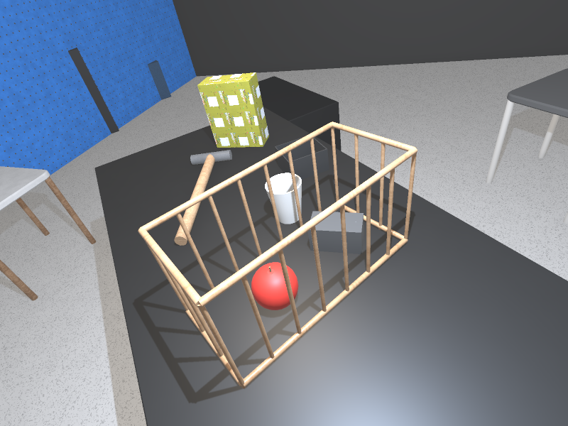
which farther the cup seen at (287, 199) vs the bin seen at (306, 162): The bin
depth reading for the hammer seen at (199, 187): 778 mm
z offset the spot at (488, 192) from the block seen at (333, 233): 1078 mm
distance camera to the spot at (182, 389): 440 mm
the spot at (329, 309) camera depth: 488 mm
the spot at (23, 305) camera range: 1543 mm
